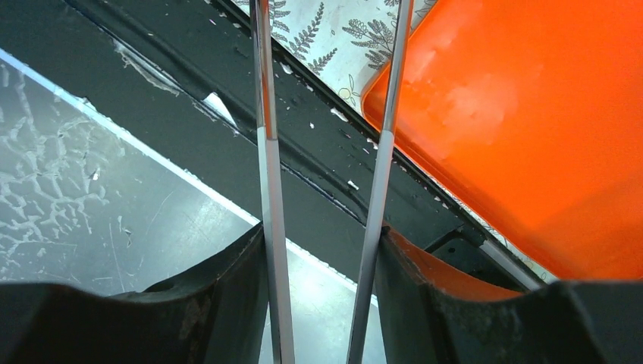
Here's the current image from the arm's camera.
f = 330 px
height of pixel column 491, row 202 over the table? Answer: Measured up from the table, pixel column 491, row 202 is at 0.0 in.
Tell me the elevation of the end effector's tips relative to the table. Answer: To bring its tips level with the table, the hand must descend 4.4 in.
